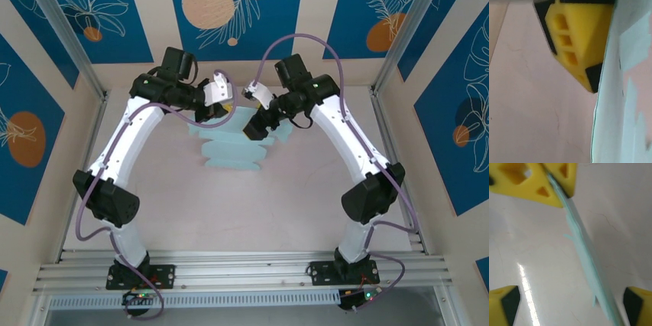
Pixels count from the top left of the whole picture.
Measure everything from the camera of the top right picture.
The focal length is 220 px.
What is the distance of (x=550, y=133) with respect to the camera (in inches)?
17.97

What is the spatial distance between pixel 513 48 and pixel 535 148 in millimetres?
285

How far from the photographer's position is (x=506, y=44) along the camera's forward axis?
62.9 cm

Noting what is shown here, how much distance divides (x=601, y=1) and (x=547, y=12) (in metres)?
0.034

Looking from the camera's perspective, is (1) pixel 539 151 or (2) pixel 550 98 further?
(2) pixel 550 98

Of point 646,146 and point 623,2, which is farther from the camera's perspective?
point 646,146

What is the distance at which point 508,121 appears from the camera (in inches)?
19.96

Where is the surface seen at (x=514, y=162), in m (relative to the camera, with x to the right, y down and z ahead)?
(-0.115, 0.166, 0.454)

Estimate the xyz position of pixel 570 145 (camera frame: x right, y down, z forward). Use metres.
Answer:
(0.001, 0.125, 0.429)

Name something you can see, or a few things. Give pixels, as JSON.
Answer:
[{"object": "card", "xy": [623, 93]}]

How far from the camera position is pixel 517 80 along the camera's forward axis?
555mm

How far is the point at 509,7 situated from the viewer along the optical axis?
27.62 inches

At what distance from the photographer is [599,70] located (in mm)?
150

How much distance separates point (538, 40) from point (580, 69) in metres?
0.468

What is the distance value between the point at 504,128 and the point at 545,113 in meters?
0.101

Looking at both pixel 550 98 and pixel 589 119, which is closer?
pixel 589 119

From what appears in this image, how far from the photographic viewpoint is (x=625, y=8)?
14.9cm

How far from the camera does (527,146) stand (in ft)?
1.514
